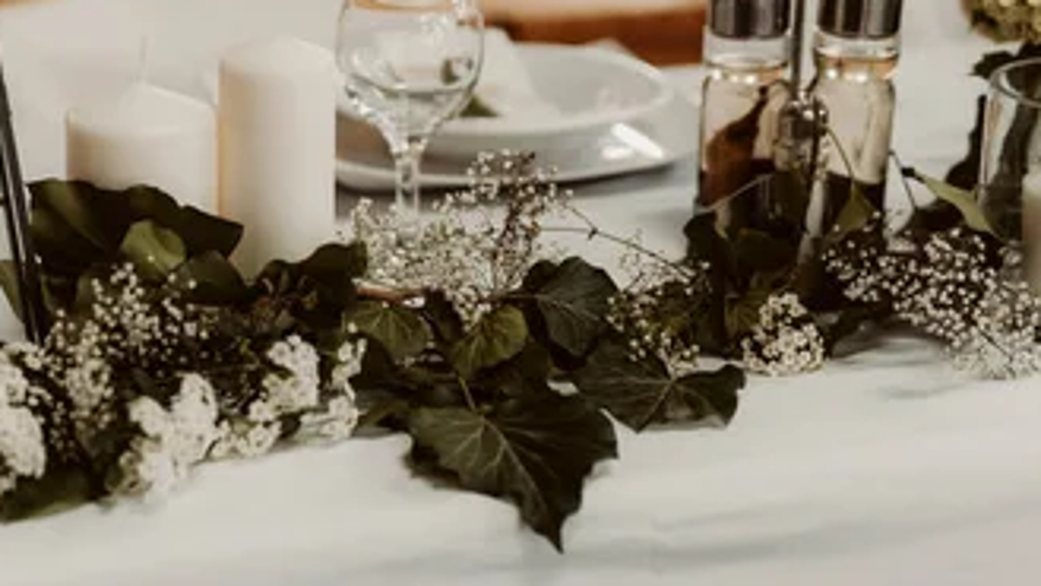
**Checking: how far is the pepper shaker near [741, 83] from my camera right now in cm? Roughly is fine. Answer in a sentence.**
The camera is 229 cm from the pepper shaker near [741, 83].

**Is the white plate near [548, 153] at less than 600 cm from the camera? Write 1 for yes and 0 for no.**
1

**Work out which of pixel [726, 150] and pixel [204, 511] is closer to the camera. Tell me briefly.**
Looks like pixel [204, 511].

